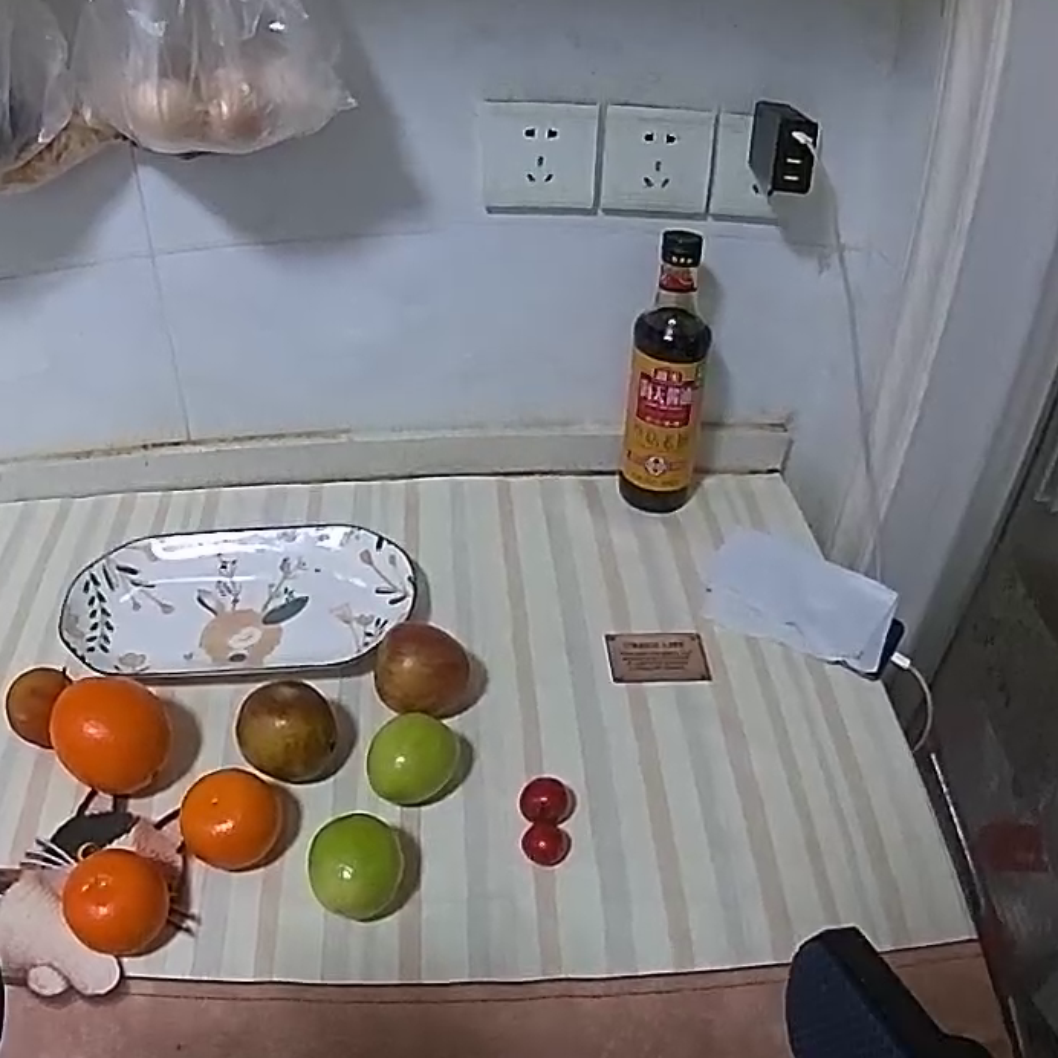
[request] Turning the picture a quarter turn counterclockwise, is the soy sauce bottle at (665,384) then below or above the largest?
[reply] above
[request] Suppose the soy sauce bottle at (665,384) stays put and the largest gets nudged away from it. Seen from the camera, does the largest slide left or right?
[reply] left
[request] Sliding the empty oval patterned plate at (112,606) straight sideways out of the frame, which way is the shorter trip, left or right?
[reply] left
